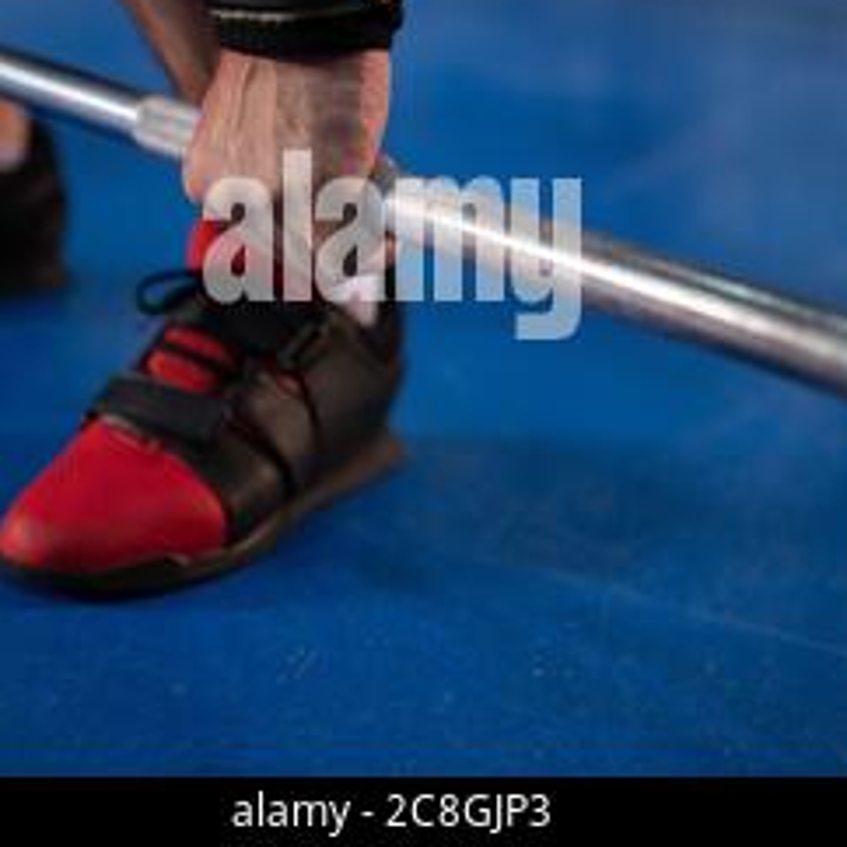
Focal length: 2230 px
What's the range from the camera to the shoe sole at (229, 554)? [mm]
Somewhere near 1148 mm.
